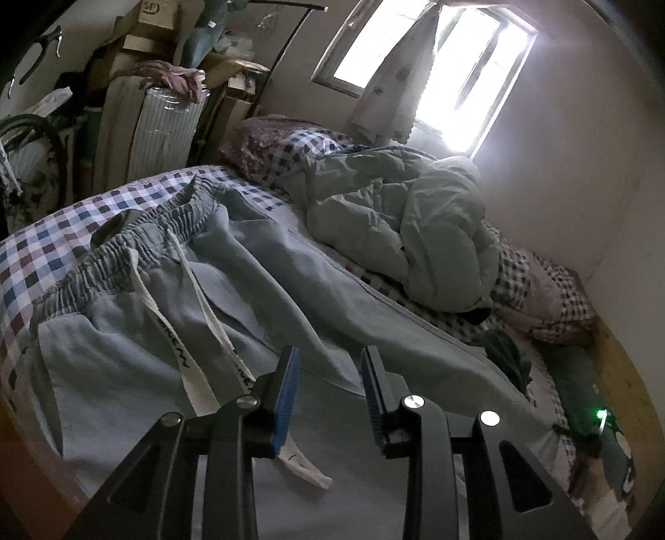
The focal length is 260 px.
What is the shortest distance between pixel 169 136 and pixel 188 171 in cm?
46.7

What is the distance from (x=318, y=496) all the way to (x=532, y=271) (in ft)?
3.586

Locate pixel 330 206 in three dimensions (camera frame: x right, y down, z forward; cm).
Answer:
(0.8, -20.7, 62.7)

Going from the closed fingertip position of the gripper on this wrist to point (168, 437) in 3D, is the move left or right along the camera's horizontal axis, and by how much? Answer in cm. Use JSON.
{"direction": "left", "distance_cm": 4.7}

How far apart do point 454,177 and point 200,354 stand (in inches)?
27.55

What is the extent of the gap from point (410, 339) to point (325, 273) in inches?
6.08

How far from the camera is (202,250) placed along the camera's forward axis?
10.84 inches

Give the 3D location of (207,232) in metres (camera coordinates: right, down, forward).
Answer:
(-0.151, -0.070, 0.292)

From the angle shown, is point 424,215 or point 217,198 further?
point 424,215

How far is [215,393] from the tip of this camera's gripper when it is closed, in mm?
139

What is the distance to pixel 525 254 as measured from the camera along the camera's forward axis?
0.887m

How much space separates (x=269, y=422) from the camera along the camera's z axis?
72mm

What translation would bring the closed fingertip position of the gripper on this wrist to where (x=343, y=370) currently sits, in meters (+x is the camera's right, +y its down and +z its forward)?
(0.018, 0.054, 0.136)

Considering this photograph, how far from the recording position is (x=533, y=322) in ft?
2.656

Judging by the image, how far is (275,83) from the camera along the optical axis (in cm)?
108.9

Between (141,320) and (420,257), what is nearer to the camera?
(141,320)

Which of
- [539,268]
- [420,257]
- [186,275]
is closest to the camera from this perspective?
[186,275]

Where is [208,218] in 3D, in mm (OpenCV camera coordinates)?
(-160, -94, 309)

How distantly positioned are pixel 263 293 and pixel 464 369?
30.4 centimetres

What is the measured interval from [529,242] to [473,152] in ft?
1.949

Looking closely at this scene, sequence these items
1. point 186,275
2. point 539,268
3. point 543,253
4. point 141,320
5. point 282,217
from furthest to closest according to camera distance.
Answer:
point 543,253 > point 539,268 > point 282,217 > point 186,275 > point 141,320

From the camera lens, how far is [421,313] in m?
0.579

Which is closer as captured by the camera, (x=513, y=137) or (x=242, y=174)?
(x=242, y=174)

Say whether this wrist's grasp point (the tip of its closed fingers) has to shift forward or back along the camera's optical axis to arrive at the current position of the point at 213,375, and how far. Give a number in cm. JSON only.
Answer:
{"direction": "forward", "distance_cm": 7.8}

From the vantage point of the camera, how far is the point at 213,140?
40.59 inches

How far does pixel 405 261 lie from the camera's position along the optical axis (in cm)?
56.2

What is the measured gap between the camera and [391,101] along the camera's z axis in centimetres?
95.7
